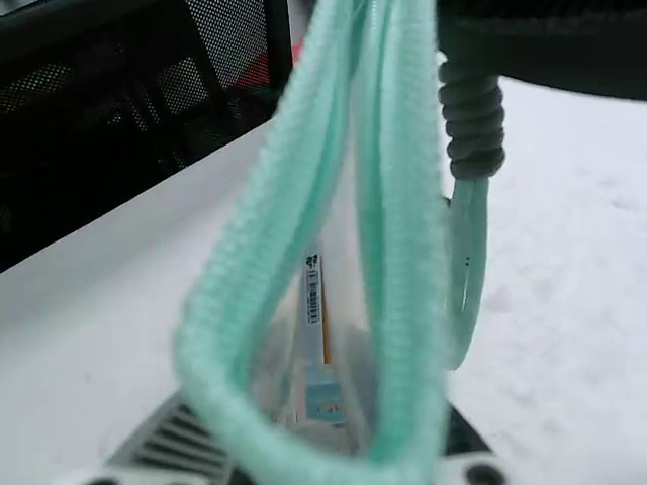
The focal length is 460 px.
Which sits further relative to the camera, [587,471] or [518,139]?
[518,139]

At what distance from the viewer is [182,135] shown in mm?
567

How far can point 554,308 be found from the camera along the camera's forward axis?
276mm

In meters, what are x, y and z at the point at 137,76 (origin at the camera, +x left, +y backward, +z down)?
(0.201, -0.496, -0.185)

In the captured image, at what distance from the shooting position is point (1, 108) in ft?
1.440

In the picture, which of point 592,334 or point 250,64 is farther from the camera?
point 250,64

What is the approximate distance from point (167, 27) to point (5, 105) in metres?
0.176

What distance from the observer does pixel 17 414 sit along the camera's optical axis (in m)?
0.323

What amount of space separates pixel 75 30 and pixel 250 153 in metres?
0.182

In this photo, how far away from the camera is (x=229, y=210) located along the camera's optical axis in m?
0.419

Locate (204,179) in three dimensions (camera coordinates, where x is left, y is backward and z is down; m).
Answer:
(0.121, -0.464, -0.069)

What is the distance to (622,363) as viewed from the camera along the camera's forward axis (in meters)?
0.244

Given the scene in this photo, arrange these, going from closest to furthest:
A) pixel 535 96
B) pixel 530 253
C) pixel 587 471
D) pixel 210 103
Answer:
1. pixel 587 471
2. pixel 530 253
3. pixel 535 96
4. pixel 210 103

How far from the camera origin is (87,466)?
28.1cm

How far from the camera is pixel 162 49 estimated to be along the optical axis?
494 mm

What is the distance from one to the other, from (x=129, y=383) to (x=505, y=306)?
10.04 inches

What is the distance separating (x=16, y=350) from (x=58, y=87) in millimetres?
252

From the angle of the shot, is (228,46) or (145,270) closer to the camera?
(145,270)

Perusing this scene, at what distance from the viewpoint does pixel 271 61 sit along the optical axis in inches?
23.96

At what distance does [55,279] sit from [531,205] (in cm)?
40.8

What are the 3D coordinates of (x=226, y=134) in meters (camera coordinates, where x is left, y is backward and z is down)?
(0.128, -0.605, -0.149)

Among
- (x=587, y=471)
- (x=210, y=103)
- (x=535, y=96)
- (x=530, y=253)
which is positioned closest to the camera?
(x=587, y=471)
